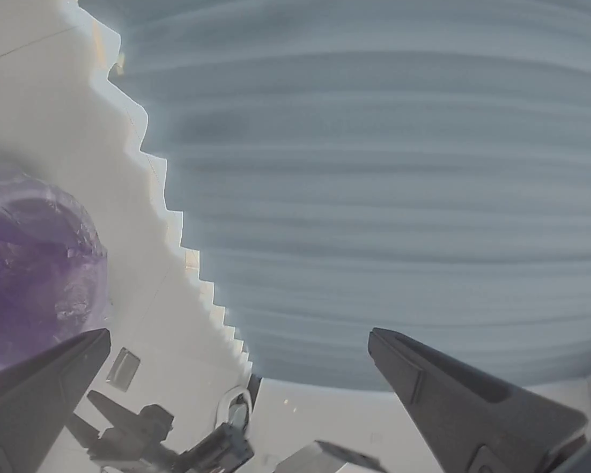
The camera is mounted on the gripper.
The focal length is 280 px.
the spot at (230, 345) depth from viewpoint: 1.545 m.
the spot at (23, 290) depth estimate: 0.229 m.
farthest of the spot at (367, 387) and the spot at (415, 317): The spot at (367, 387).
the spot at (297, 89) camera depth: 0.556 m.
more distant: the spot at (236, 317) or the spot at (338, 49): The spot at (236, 317).
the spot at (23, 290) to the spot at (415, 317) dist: 1.156 m.
